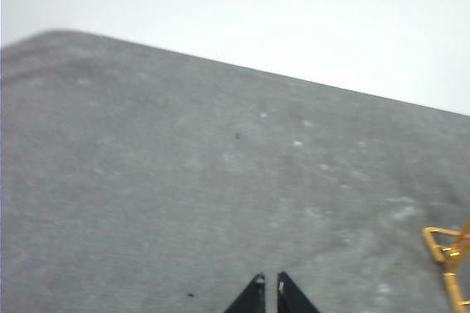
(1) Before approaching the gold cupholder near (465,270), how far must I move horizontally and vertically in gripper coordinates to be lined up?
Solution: right 176 millimetres; down 115 millimetres
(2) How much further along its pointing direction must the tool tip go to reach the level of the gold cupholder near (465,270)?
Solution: 195 millimetres
